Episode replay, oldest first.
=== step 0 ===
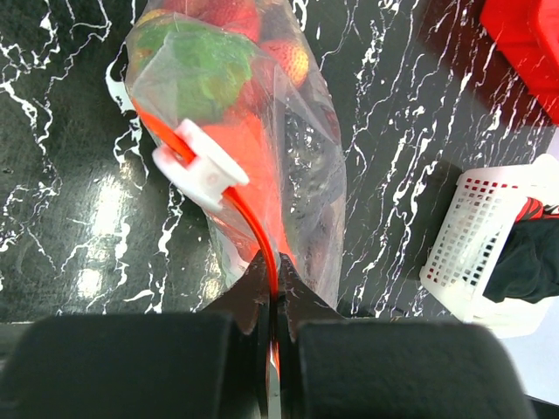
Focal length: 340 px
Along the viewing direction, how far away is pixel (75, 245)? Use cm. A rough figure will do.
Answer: About 24 centimeters.
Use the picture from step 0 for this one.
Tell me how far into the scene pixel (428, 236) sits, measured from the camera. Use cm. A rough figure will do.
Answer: About 52 centimeters.
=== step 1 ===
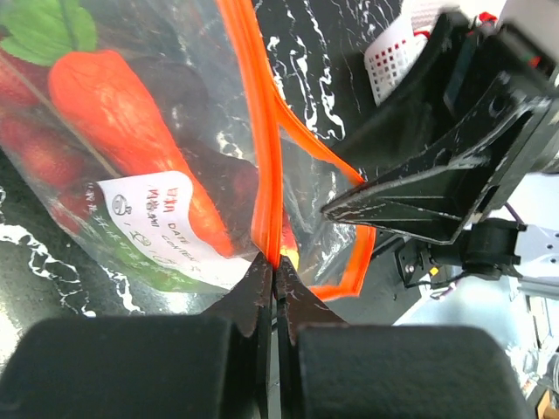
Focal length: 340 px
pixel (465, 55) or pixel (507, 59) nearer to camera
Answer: Pixel (507, 59).
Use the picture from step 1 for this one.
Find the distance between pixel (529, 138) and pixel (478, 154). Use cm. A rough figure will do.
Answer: About 2 centimeters.
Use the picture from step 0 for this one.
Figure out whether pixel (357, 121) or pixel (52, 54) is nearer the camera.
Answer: Pixel (52, 54).
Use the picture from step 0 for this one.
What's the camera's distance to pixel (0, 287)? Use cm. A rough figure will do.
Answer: About 23 centimeters.
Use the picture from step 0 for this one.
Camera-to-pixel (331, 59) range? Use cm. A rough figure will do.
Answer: About 32 centimeters.
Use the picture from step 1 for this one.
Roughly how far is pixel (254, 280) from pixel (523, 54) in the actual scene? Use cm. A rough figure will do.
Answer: About 16 centimeters.
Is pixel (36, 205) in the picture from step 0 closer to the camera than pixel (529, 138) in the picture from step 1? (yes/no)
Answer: No.
